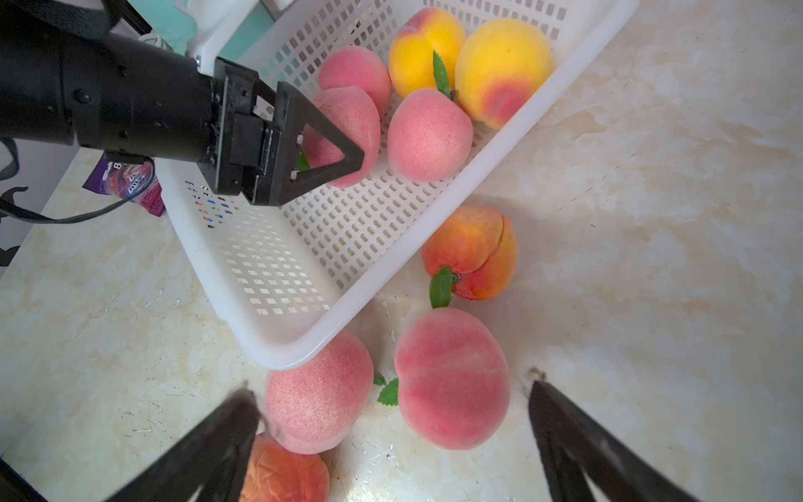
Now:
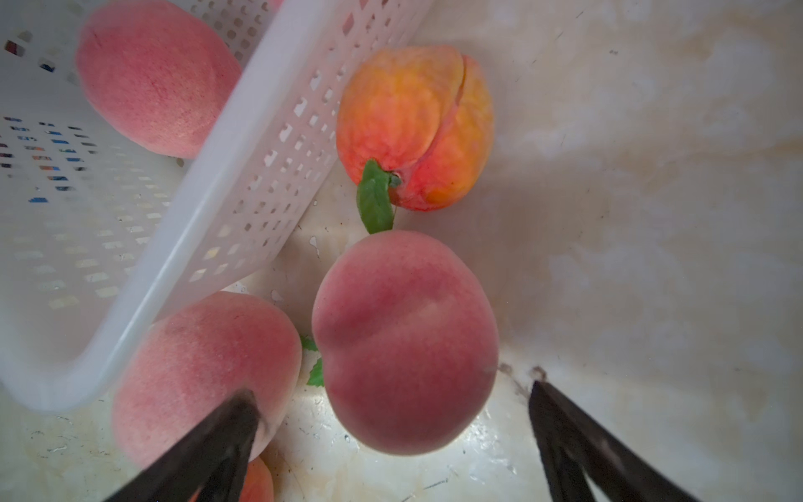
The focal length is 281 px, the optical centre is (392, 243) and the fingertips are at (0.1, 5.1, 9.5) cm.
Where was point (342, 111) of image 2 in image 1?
[433, 236]
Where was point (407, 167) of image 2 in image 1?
[466, 273]
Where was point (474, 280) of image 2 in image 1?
[499, 347]
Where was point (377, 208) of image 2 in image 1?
[441, 292]
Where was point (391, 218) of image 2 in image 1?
[448, 300]
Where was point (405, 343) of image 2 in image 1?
[462, 370]
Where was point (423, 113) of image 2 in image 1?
[480, 249]
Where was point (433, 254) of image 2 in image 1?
[478, 326]
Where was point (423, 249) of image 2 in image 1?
[472, 322]
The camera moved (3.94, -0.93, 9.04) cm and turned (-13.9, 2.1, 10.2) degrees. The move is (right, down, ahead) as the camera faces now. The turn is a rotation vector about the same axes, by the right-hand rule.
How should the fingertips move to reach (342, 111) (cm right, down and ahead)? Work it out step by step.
Match in image 1: (433, 236)
Lens distortion: small
Corrected for the turn = (433, 236) rotated by (13.9, -2.1, -10.2) degrees = (416, 160)
Disparity in x = 416 - 342 = 74 px
Pixels from centre = 416 - 392 = 24 px
Depth = (focal length · move right - pixels from centre · move ahead) / disparity = (281 · 3.94 - 24 · 9.04) / 74 = (1107.14 - 216.96) / 74 = 890.18 / 74 = 12.0 cm
Right of the camera ≈ -2.1 cm
Down from the camera ≈ -5.3 cm
From the fingertips = (right, down, depth) - fingertips = (-2.1, -5.3, 12.0) - (0.1, 5.1, 9.5) = (-2.2, -10.4, 2.5) cm
Between the fingers? no
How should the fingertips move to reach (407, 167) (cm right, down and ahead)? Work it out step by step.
Match in image 1: (466, 273)
Lens distortion: small
Corrected for the turn = (466, 273) rotated by (13.9, -2.1, -10.2) degrees = (454, 192)
Disparity in x = 454 - 407 = 47 px
Pixels from centre = 454 - 392 = 62 px
Depth = (focal length · move right - pixels from centre · move ahead) / disparity = (281 · 3.94 - 62 · 9.04) / 47 = (1107.14 - 560.48) / 47 = 546.66 / 47 = 11.6 cm
Right of the camera ≈ 0.6 cm
Down from the camera ≈ -2.9 cm
From the fingertips = (right, down, depth) - fingertips = (0.6, -2.9, 11.6) - (0.1, 5.1, 9.5) = (0.5, -8.0, 2.1) cm
Between the fingers? no
